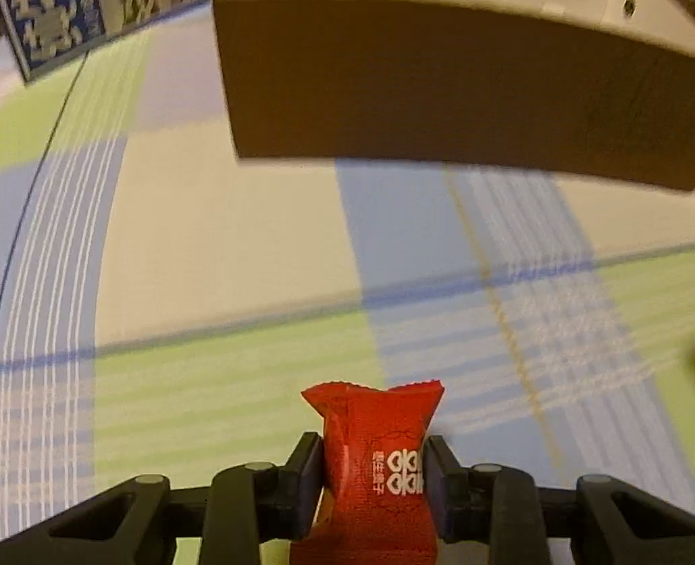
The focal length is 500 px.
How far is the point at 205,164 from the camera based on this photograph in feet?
1.045

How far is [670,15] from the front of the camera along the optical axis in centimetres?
32.0

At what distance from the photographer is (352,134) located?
0.990ft

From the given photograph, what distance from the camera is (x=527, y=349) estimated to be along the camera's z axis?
0.250 metres

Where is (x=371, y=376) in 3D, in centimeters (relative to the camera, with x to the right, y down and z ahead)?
(1.2, 4.5, 24.1)

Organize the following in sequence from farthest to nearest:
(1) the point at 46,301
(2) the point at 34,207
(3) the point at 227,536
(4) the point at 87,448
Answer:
1. (2) the point at 34,207
2. (1) the point at 46,301
3. (4) the point at 87,448
4. (3) the point at 227,536

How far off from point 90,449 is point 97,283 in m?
0.097

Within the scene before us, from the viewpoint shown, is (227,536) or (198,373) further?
(198,373)

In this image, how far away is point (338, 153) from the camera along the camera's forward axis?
315 mm

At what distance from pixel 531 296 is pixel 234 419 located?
0.171 metres

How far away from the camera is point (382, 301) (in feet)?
0.866

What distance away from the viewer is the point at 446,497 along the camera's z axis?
10.3 cm

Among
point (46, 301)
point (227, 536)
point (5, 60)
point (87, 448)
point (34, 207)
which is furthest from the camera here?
point (5, 60)

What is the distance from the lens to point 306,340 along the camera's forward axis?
9.85 inches

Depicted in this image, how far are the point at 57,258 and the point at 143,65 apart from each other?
212 mm

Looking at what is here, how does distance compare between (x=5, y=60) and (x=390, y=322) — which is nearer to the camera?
(x=390, y=322)

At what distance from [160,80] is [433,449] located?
0.372 metres

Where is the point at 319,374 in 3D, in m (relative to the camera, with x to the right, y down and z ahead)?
(-0.014, 0.044, 0.240)

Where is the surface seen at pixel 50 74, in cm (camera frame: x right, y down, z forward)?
(-28.4, -20.3, 39.3)

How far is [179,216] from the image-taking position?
29.3cm

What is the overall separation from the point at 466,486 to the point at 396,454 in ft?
0.124

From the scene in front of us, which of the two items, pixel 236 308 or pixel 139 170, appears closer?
pixel 236 308

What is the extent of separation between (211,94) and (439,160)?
18.4cm
